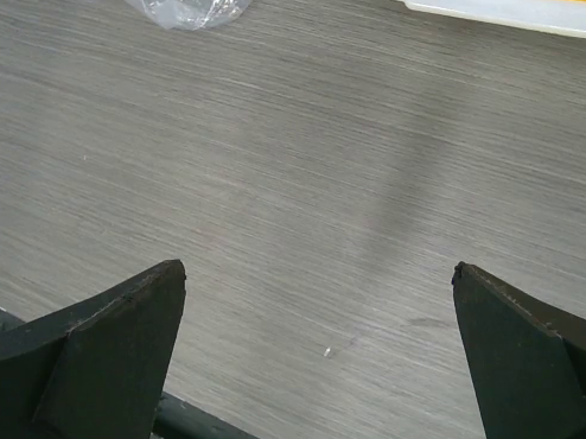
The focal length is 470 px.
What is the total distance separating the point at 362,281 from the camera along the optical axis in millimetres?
368

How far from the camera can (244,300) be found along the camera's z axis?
1.313 ft

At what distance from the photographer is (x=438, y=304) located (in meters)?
0.350

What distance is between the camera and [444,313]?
349 mm

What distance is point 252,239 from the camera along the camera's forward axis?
396mm

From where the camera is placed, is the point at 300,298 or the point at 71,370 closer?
the point at 71,370

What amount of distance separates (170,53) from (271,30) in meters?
0.095

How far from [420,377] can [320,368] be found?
0.264 ft

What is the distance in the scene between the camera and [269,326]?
394 millimetres

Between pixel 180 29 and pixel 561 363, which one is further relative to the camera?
pixel 180 29

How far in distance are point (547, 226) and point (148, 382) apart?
30.2cm

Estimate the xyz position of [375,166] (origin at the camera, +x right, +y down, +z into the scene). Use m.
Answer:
(0.065, -0.041, 0.362)

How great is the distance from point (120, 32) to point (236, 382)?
33.0 cm

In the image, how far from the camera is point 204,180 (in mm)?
408

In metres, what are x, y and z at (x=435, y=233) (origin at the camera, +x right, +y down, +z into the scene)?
(0.109, 0.010, 0.349)

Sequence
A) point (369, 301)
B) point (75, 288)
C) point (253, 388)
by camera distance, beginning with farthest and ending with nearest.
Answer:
point (75, 288) > point (253, 388) > point (369, 301)

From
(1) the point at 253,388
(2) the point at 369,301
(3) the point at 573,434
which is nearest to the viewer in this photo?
(3) the point at 573,434

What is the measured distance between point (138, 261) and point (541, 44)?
1.233 feet

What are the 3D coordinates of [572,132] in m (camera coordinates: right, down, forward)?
(0.200, -0.062, 0.317)

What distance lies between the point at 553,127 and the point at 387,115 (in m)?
0.121

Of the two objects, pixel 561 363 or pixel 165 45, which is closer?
pixel 561 363

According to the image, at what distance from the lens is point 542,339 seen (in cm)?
8.5

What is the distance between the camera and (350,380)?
37.4 centimetres
